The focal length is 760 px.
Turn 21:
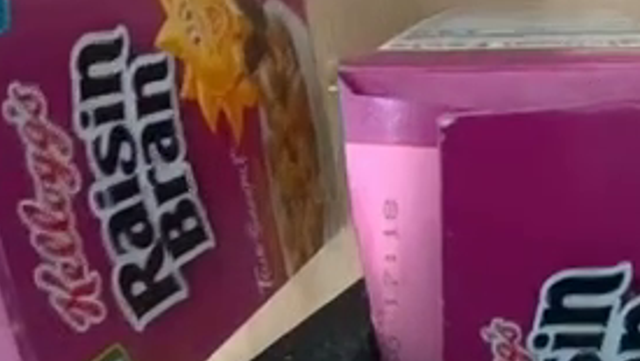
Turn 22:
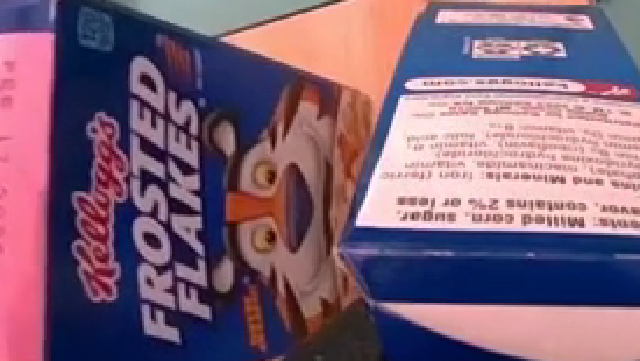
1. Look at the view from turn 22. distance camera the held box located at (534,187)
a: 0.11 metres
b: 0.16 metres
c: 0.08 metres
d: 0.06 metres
c
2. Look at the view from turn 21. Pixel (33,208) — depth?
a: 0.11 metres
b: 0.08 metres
a
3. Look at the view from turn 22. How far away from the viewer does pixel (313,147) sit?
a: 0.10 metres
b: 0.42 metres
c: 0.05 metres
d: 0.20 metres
d
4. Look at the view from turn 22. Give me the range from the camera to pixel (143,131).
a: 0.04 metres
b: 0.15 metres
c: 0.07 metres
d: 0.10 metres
b
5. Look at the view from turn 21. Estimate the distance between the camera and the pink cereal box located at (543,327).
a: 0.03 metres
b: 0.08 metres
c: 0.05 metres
b
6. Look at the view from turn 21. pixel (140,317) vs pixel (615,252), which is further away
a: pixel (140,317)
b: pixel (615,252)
a
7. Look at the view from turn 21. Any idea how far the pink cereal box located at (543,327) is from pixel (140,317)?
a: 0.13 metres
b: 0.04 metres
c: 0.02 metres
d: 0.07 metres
d
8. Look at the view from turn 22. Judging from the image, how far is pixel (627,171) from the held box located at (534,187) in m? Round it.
0.01 metres
